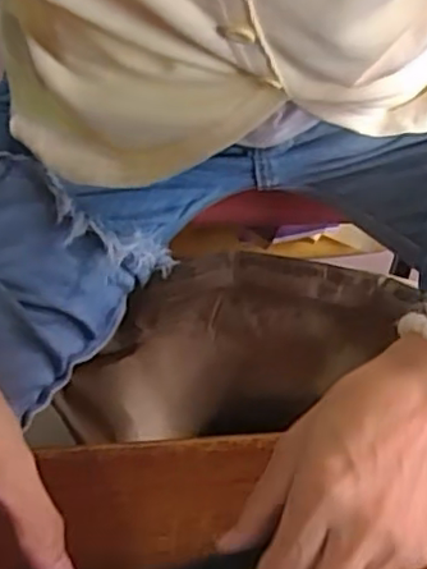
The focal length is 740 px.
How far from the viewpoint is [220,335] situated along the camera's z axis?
688 millimetres

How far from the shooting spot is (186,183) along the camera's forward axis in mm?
521

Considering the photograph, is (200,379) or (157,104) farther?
(200,379)

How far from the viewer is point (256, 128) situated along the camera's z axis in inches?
16.48

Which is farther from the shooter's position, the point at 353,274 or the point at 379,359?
the point at 353,274

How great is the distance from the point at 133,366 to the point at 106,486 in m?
0.341

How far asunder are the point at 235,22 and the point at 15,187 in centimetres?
23.6

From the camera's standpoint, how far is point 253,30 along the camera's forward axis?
307 millimetres

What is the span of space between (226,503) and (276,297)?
0.325 m

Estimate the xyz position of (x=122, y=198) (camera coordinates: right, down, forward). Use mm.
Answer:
(-63, -59, 515)

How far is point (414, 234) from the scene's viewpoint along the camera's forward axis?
504mm

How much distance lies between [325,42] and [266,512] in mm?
199

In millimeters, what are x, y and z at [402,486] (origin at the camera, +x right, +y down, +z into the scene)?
(74, 79, 287)

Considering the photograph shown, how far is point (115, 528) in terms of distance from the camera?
0.337 m

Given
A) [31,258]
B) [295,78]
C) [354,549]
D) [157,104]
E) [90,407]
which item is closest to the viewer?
[354,549]

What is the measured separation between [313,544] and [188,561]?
0.077m

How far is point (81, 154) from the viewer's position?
0.476 metres

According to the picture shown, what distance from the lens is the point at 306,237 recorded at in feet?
2.214

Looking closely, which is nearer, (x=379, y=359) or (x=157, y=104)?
(x=379, y=359)

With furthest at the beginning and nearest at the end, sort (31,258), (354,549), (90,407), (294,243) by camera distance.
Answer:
(294,243) → (90,407) → (31,258) → (354,549)

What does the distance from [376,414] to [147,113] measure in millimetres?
226

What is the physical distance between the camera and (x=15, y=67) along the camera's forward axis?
49.2 centimetres

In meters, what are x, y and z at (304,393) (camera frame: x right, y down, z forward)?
(0.090, 0.107, 0.728)
